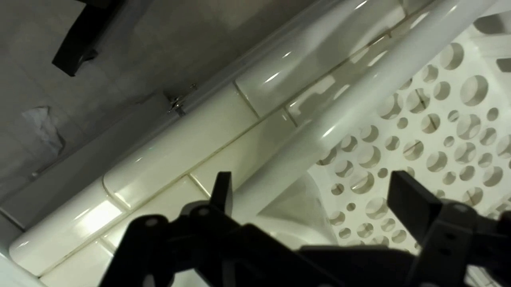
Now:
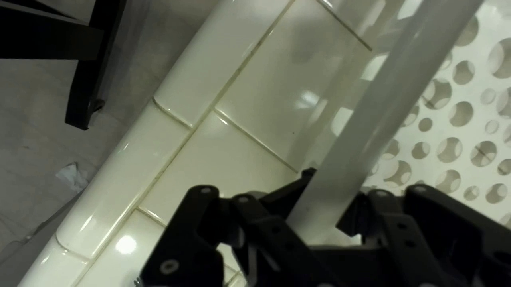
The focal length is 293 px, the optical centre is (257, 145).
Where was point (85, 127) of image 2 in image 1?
[72, 74]
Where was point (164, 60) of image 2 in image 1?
[172, 32]
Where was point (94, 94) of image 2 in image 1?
[92, 44]
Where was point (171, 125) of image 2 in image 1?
[244, 111]
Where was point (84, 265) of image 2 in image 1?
[121, 213]
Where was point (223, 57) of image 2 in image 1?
[306, 67]
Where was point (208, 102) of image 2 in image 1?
[280, 100]
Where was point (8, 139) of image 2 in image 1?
out of view
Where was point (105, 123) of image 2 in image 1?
[92, 76]
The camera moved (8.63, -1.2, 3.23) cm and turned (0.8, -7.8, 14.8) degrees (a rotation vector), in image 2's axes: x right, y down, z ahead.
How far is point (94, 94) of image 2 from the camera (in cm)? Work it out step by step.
Same point in image 1: (92, 44)
Lens distortion: small
With the camera's turn undone = (92, 44) rotated by (-0.8, 7.8, -14.8) degrees = (123, 92)
Disparity in x = 123 - 94 = 29 px
Pixels from centre = 123 - 257 = -134 px
Depth = (focal length * move right - pixels from centre * move ahead) / disparity = (293 * 8.63 - (-134) * 3.23) / 29 = (2528.59 - (-432.82)) / 29 = 2961.41 / 29 = 102.1 cm
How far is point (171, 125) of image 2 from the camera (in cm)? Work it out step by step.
Same point in image 1: (244, 111)
Lens distortion: small
With the camera's turn undone = (244, 111) rotated by (-0.8, 7.8, -14.8) degrees = (276, 114)
Disparity in x = 276 - 171 = 105 px
Pixels from centre = 276 - 257 = 19 px
Depth = (focal length * move right - pixels from centre * move ahead) / disparity = (293 * 8.63 - 19 * 3.23) / 105 = (2528.59 - 61.37) / 105 = 2467.22 / 105 = 23.5 cm
